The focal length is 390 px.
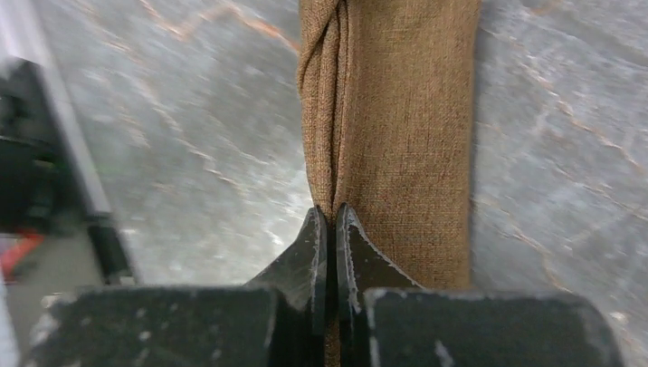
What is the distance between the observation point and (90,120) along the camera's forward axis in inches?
10.86

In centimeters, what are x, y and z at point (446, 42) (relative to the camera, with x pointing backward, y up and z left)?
(-17.1, 6.3, -5.5)

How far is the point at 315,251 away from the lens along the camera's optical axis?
0.100 metres

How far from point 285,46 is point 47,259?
0.696ft

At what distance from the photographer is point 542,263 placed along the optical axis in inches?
6.30

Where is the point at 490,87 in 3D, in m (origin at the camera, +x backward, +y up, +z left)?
(-0.173, 0.043, -0.076)

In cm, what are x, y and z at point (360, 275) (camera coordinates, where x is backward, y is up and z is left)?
(-8.4, -2.0, -0.8)

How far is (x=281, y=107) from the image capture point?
0.216m

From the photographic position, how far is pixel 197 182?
0.235m

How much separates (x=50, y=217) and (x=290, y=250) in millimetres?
239

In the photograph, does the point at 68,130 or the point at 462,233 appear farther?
the point at 68,130

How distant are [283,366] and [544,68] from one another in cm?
17.3

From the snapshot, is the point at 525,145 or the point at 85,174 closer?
the point at 525,145

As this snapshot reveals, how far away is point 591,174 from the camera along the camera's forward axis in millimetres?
155

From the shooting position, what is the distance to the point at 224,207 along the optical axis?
225 millimetres

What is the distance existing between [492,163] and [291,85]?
0.112 meters

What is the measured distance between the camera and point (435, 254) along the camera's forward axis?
169mm

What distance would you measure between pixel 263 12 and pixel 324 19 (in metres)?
0.079

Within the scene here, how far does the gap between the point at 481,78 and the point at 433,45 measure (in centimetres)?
2.7

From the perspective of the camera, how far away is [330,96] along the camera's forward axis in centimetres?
16.0

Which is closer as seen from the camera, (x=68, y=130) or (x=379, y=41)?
(x=379, y=41)
